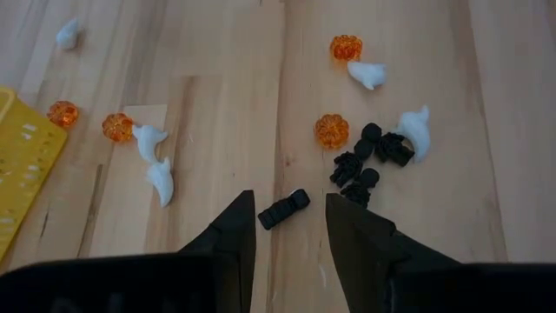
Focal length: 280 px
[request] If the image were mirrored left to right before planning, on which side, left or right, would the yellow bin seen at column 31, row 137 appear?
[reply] right
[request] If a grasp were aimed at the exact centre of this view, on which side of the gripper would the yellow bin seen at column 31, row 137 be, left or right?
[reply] left
